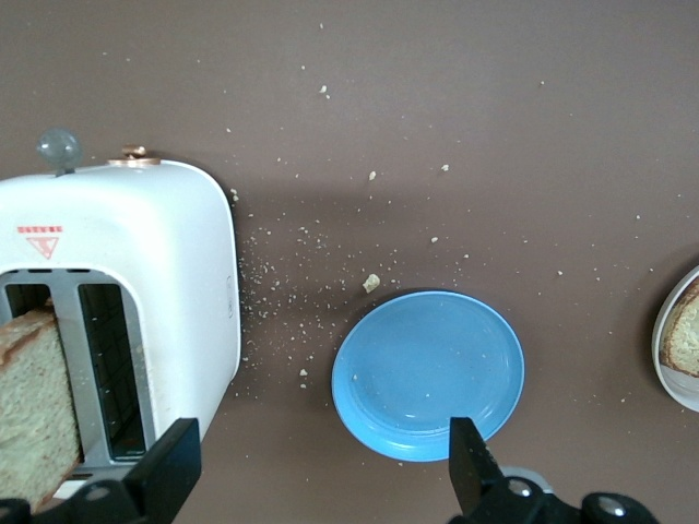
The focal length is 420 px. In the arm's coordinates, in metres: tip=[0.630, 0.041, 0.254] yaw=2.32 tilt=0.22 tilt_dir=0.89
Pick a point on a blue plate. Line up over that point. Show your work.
Blue plate: at (433, 357)
Spot straight below the gripper: (333, 248)
Error right in the image: about 0.102 m
Error up in the image: about -0.119 m
Image right, in the arm's axes = (cos(yaw), sin(yaw)) = (cos(2.32), sin(2.32)) = (-0.681, 0.732)
Image up, in the arm's axes = (-sin(yaw), cos(yaw)) = (-0.732, -0.681)
Move = error right * image right + error up * image up = 0.102 * (-0.681, 0.732) + (-0.119) * (-0.732, -0.681) = (0.018, 0.156) m
New position = tip + move = (0.630, 0.041) + (0.018, 0.156) = (0.648, 0.197) m
Distance to move = sqrt(0.018^2 + 0.156^2) = 0.157 m
Lined up before the move (within 0.02 m)? 0.157 >= 0.02, so no
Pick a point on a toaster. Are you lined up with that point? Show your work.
Toaster: at (125, 240)
Spot straight below the gripper: (333, 248)
Error right in the image: about -0.116 m
Error up in the image: about 0.052 m
Image right, in the arm's axes = (cos(yaw), sin(yaw)) = (cos(2.32), sin(2.32)) = (-0.681, 0.732)
Image up, in the arm's axes = (-sin(yaw), cos(yaw)) = (-0.732, -0.681)
Move = error right * image right + error up * image up = -0.116 * (-0.681, 0.732) + 0.052 * (-0.732, -0.681) = (0.041, -0.120) m
New position = tip + move = (0.630, 0.041) + (0.041, -0.120) = (0.671, -0.079) m
Distance to move = sqrt(0.041^2 + (-0.120)^2) = 0.127 m
Lined up (within 0.02 m)? 0.127 >= 0.02, so no
